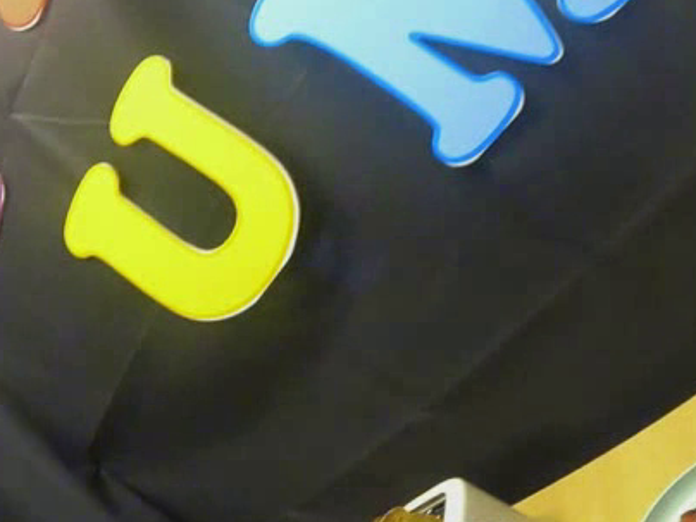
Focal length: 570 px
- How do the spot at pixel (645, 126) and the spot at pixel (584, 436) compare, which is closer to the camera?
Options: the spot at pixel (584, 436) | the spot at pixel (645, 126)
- the spot at pixel (645, 126)
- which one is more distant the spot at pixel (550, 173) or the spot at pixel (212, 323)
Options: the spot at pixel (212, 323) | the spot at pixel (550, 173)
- the spot at pixel (212, 323)
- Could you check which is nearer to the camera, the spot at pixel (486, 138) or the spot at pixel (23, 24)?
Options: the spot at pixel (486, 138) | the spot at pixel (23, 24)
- the spot at pixel (486, 138)
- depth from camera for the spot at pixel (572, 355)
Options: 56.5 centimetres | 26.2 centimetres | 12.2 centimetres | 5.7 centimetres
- 56.5 centimetres
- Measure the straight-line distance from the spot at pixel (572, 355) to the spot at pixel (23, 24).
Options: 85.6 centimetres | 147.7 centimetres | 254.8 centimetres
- 85.6 centimetres
